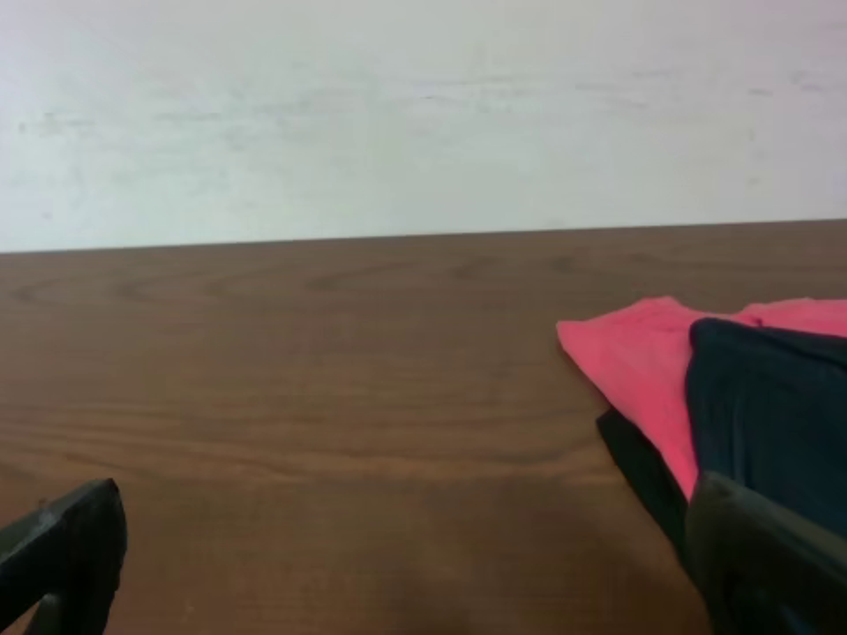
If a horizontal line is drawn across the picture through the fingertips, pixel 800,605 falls below it.
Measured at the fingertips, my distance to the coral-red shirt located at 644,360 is 32 cm.
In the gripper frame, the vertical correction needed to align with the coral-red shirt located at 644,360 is 11 cm down.
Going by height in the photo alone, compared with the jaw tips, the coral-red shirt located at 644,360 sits higher.
